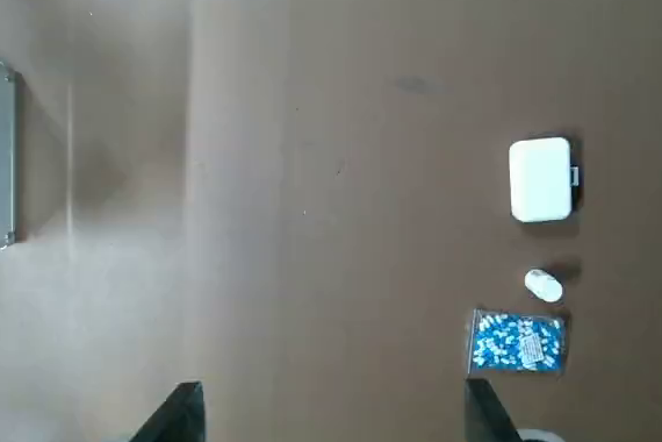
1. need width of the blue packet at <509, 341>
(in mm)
83 mm.
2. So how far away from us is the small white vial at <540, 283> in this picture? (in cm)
60.4 cm.
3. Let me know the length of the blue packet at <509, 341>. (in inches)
5.3 in.
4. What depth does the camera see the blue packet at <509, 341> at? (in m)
0.648 m.
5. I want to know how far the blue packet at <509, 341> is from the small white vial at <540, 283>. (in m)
0.103 m.
